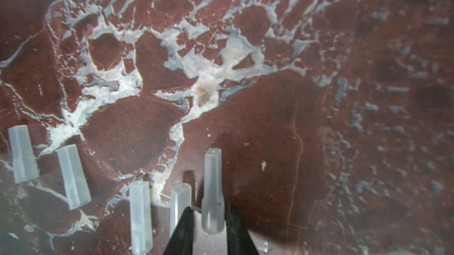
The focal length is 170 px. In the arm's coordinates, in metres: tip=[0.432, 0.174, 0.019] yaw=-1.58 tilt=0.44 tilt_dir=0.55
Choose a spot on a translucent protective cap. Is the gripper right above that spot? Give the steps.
Translucent protective cap: at (213, 179)
Going straight down, the gripper lands at: (209, 215)
Error right in the image ≈ 0.003 m
Error up in the image ≈ 0.022 m
Image right, in the arm's axes = (cos(yaw), sin(yaw)) = (cos(-1.58), sin(-1.58)) = (-0.009, -1.000)
Image up, in the arm's axes = (-sin(yaw), cos(yaw)) = (1.000, -0.009)
Move = error right × image right + error up × image up = 0.003 × (-0.009, -1.000) + 0.022 × (1.000, -0.009) = (0.022, -0.003) m
Goal = tip + move = (0.432, 0.174) + (0.022, -0.003) = (0.454, 0.171) m
Distance to move = √(0.022² + (-0.003)²) = 0.022 m
Lined up (within 0.02 m)? 0.022 ≥ 0.02, so no
